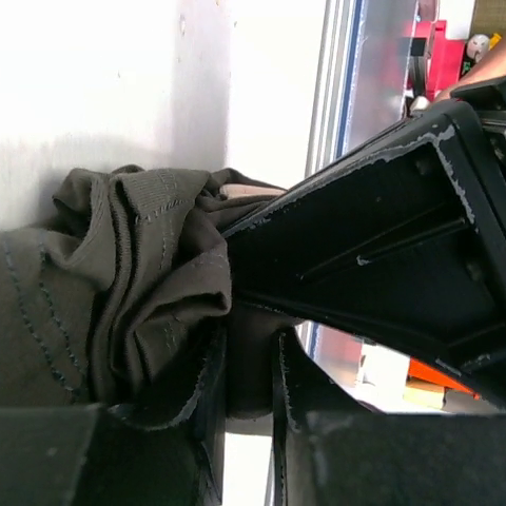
Prompt: In which direction and by how much should the end effector translate sideways to align with the cloth @ (71,310)?
Response: left by 3.3 cm

